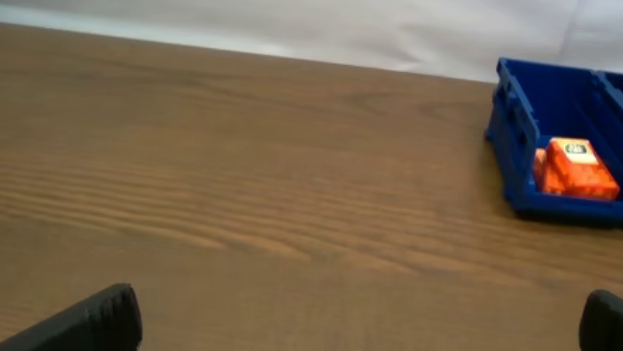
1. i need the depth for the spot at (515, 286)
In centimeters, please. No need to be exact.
31 cm.
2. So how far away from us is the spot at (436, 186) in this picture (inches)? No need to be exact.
16 in.
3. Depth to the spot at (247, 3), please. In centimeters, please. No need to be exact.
58 cm.
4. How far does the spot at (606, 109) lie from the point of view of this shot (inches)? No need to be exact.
15 in.
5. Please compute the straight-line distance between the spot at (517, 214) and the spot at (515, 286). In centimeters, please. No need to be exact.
8 cm.
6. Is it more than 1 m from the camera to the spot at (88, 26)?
No.
